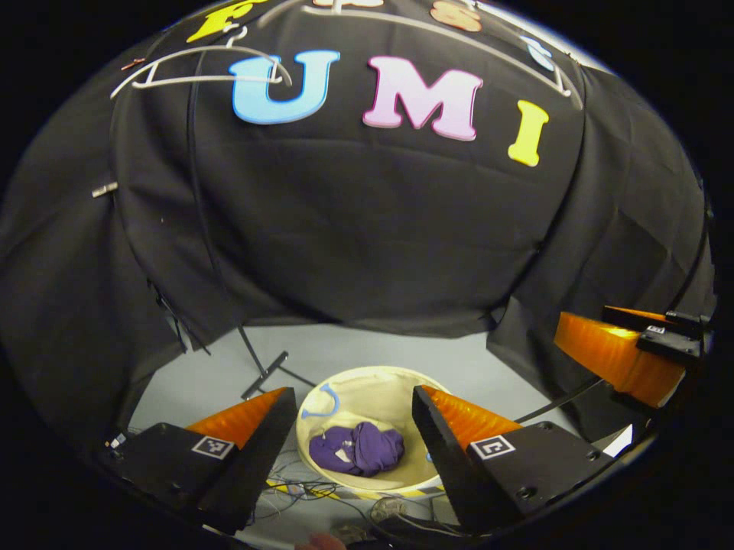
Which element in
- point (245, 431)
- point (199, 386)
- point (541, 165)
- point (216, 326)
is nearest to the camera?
point (245, 431)

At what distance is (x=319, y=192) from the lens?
0.665 metres

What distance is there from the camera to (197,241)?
2.449 ft

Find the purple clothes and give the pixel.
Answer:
[357, 448]

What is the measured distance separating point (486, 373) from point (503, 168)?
3.143 ft

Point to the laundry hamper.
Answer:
[393,382]

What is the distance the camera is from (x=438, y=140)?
58.4cm

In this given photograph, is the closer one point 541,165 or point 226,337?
point 541,165

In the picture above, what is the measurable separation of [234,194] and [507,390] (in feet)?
4.592

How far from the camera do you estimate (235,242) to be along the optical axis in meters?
0.757

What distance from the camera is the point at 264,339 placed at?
1.005m

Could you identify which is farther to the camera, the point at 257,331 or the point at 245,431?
the point at 257,331

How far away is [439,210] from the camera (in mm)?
740

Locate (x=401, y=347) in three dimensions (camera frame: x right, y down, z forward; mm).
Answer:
(156, 361, 1030)

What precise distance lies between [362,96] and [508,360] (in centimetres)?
133.1

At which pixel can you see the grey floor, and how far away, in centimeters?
[339, 353], 98.8 centimeters

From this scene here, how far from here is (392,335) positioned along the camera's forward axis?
1070 millimetres

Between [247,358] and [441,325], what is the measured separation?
92.9cm

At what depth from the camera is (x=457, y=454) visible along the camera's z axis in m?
0.068

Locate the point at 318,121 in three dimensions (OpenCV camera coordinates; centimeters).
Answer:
(-12.4, -47.2, 52.7)
